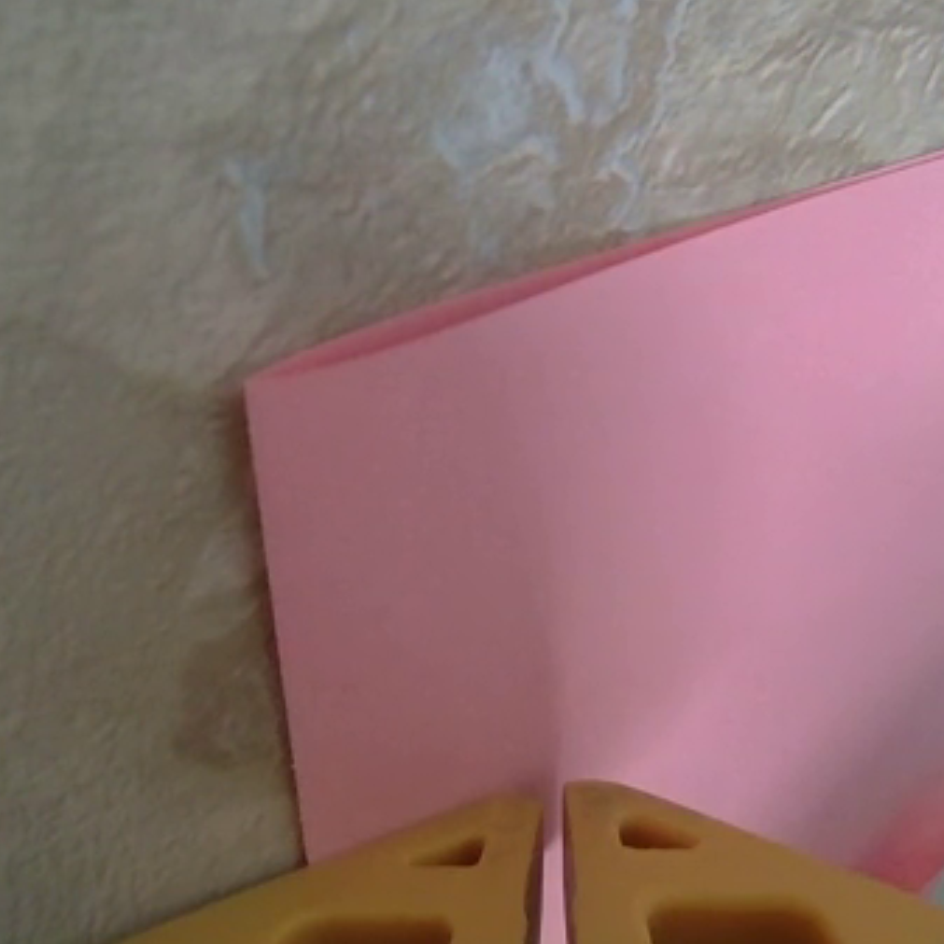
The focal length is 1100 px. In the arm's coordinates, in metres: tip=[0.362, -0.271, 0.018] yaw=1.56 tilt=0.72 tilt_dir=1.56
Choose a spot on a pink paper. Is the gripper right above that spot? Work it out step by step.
Pink paper: at (645, 516)
Going straight down, the gripper lands at: (537, 827)
Offset right in the picture ≈ 0.010 m
Offset up in the picture ≈ 0.028 m
Picture right, in the arm's axes = (cos(yaw), sin(yaw)) = (cos(1.56), sin(1.56)) = (0.011, 1.000)
Picture up, in the arm's axes = (-sin(yaw), cos(yaw)) = (-1.000, 0.011)
Move = offset right · picture right + offset up · picture up = 0.010 · (0.011, 1.000) + 0.028 · (-1.000, 0.011) = (-0.028, 0.010) m
Goal = tip + move = (0.362, -0.271) + (-0.028, 0.010) = (0.334, -0.261) m
Length of the move = √((-0.028)² + 0.010²) = 0.030 m
Lined up (within 0.02 m)? 0.030 ≥ 0.02, so no
